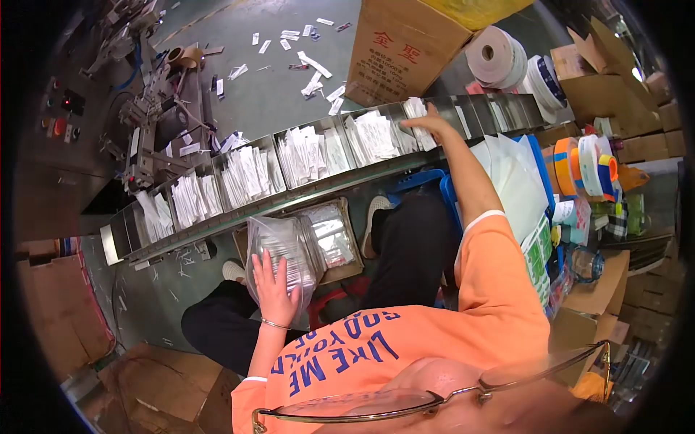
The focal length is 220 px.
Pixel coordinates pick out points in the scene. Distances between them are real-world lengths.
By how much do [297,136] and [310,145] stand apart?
0.109 feet

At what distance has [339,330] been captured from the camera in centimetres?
32.6

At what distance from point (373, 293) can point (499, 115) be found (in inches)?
27.46

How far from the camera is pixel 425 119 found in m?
0.44

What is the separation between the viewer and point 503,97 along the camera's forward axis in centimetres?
61.3

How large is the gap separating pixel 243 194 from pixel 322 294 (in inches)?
19.74

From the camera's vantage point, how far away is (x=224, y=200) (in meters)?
0.46

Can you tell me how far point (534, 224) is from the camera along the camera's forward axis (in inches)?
18.88

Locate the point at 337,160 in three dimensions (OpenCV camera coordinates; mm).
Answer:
(-40, -124, 528)

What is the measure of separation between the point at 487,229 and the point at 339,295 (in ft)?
1.99

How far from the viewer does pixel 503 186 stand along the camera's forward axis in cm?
44.2

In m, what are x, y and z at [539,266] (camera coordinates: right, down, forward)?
(0.549, 0.162, 0.475)

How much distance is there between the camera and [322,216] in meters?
0.78

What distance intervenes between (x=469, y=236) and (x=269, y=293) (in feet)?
1.20

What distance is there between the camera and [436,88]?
982 millimetres

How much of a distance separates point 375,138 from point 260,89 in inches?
25.74

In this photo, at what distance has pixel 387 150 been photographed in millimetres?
483

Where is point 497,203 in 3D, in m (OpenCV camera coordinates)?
(0.233, -0.014, 0.307)
